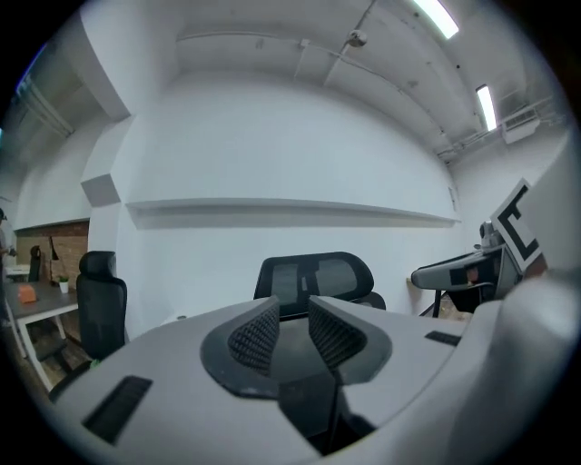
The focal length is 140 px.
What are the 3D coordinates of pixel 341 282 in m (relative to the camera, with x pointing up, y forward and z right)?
(-0.158, 0.383, 0.155)

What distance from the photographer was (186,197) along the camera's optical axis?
66.0 centimetres

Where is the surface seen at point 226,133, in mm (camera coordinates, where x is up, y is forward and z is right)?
(655, 765, -430)

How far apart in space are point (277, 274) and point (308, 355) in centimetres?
25.2

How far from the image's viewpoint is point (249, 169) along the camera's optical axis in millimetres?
776

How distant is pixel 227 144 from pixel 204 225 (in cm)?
54.7

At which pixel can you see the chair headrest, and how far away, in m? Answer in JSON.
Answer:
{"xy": [313, 278], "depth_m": 0.388}

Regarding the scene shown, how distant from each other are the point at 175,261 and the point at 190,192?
0.448m

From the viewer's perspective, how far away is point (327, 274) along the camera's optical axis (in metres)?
0.396

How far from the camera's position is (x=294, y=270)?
0.392 meters

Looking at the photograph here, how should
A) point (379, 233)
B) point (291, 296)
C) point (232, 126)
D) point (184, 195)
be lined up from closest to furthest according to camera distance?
point (291, 296)
point (184, 195)
point (232, 126)
point (379, 233)

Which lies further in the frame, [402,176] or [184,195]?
[402,176]

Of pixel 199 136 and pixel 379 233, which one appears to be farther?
pixel 379 233

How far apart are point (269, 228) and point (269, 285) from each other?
1.988 ft

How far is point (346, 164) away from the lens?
990 mm

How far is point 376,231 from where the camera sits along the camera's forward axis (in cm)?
115.2

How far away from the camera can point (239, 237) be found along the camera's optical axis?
0.848 meters

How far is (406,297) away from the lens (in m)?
1.178
